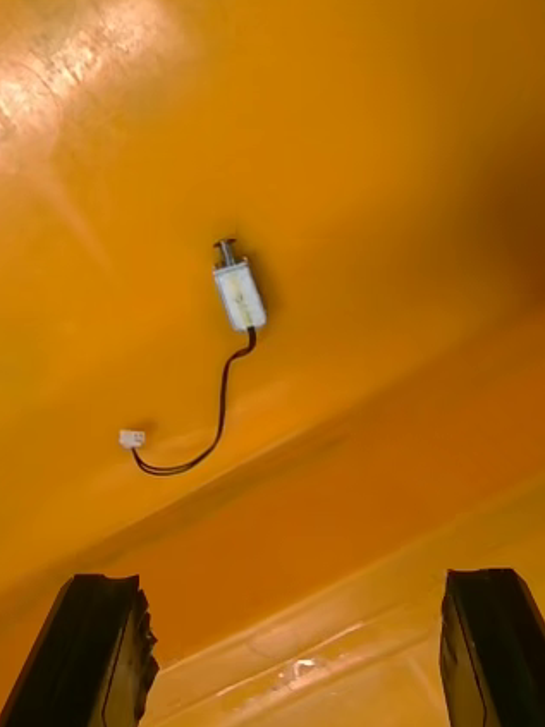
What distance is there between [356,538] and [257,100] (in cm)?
12.3

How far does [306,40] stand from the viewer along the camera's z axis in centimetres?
17.7

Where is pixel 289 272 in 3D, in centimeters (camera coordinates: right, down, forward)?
(0.5, -2.8, 20.7)

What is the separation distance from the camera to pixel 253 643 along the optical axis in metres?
0.185

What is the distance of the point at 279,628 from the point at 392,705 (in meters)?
0.133

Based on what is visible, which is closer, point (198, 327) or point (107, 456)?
point (198, 327)

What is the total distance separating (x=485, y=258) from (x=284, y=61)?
0.085 m

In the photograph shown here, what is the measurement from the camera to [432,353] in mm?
218

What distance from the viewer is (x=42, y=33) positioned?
177 millimetres

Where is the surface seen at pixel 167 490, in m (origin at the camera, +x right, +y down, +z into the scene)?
(-0.036, 0.043, 0.241)

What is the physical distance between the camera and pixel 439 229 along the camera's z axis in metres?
0.200

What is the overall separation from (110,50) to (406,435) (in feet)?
0.455

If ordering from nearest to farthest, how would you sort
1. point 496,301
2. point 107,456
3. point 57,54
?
point 57,54
point 496,301
point 107,456

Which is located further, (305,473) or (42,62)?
(305,473)

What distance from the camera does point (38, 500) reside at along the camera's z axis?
0.243 m

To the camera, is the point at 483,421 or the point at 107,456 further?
the point at 107,456

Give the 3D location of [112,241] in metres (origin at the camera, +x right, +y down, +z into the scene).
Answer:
(-0.048, -0.037, 0.202)

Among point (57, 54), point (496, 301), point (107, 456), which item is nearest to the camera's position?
point (57, 54)

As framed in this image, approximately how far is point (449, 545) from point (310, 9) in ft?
0.475

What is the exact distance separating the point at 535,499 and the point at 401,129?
0.106 m

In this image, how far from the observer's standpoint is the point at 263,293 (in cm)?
21.0

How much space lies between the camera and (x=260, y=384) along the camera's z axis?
224 millimetres

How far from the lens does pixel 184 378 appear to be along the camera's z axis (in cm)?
22.3
